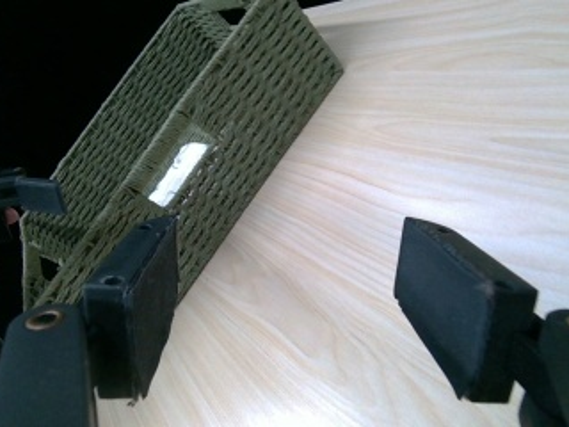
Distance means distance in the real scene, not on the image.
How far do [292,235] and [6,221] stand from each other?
0.23m

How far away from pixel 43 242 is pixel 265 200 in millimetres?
315

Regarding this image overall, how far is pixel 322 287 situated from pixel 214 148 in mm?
166

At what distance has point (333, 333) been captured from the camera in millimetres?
273

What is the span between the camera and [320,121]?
40.2 centimetres

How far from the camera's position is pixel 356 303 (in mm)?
274

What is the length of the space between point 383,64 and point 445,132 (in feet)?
0.41

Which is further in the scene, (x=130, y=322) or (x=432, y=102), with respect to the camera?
(x=432, y=102)

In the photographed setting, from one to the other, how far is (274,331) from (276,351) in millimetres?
16

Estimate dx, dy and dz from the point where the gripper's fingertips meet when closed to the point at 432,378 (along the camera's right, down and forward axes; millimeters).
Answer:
(84, 85, 110)

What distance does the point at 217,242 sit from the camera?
0.40 metres

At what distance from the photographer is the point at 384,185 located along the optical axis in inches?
12.25

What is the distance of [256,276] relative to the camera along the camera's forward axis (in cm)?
34.5

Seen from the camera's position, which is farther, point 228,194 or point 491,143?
point 228,194

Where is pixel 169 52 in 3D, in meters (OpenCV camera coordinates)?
(-0.168, -0.236, 0.552)

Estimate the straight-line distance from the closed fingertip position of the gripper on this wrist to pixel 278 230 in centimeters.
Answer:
24.7

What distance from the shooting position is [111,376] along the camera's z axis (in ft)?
0.23

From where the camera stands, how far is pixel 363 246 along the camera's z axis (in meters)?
0.29

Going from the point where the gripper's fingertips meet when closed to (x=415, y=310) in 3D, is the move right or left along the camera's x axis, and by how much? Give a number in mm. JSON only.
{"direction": "right", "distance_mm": 32}

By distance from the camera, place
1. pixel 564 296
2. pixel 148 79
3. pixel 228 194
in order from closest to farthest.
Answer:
pixel 564 296 < pixel 228 194 < pixel 148 79

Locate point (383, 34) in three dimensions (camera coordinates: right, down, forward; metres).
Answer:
(0.102, -0.186, 0.412)

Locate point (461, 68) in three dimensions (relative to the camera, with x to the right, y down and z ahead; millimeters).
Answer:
(141, -117, 323)

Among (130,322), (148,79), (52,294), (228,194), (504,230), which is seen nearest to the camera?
(130,322)

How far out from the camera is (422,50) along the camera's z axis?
362 millimetres

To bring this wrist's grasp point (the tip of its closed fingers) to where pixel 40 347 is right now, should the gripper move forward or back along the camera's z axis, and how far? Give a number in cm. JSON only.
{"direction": "back", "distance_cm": 5.7}

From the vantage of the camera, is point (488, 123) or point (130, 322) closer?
point (130, 322)
